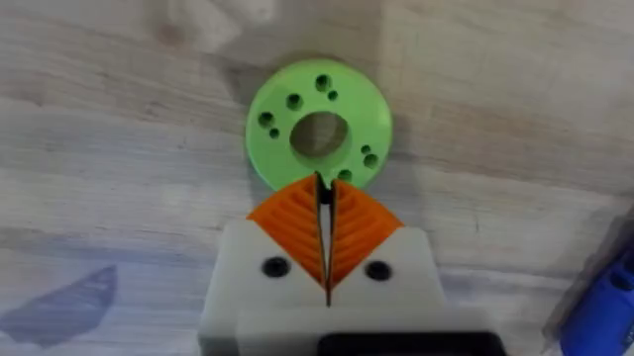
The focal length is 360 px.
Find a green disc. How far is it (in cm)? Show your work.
Location: (318, 85)
Endpoints: (246, 125), (391, 122)
Size in the image = √((391 − 246)² + (125 − 122)²) = 145 px
Real size ≈ 8.6 cm
Distance from the camera = focal length × real size ÷ size in the image = 360 × 8.6 ÷ 145 = 21.4 cm
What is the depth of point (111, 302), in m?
0.283
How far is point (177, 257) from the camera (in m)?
0.271
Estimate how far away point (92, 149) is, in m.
0.224
